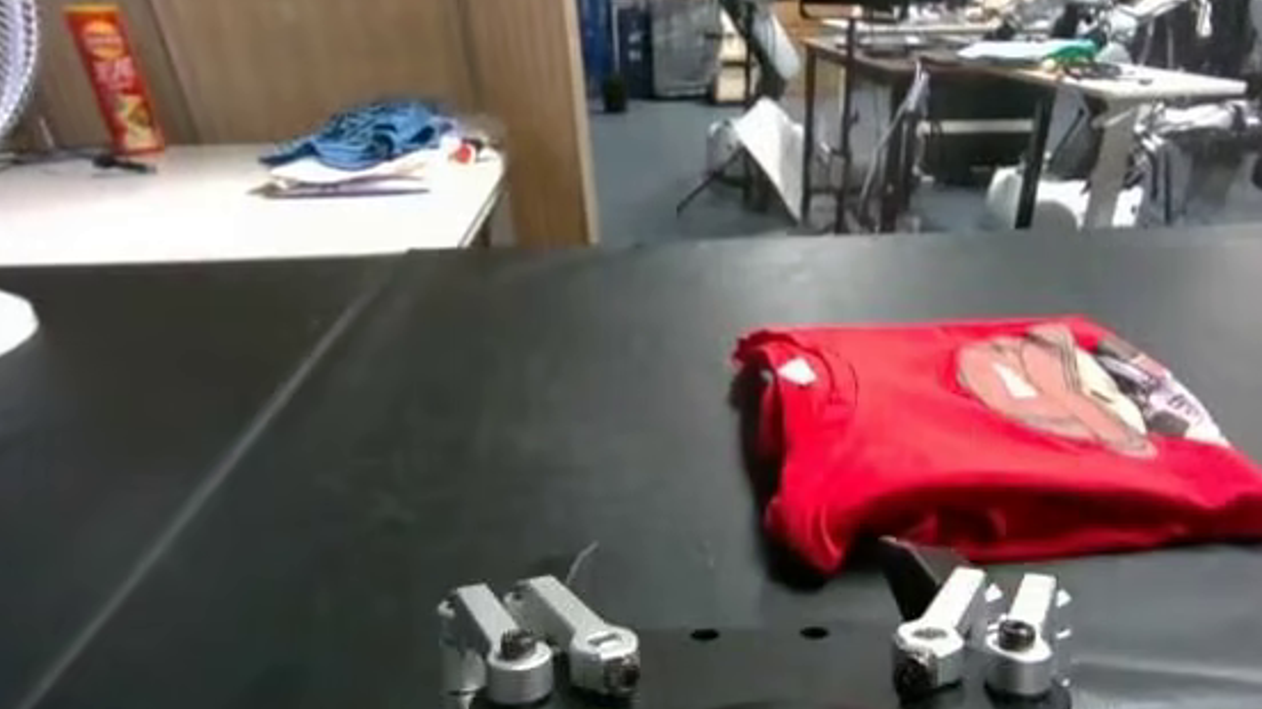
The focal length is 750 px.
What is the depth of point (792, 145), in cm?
345.2
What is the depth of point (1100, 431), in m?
0.41
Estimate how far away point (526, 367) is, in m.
0.54
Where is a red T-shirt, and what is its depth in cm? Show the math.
Position in the image: (1004, 440)
Edges: (763, 452), (1215, 426)
Apparent size = √((1215 - 763)² + (452 - 426)²) = 453 px
Real size ≈ 25.2 cm
Distance = focal length · real size / apparent size = 750 · 25.2 / 453 = 41.7 cm
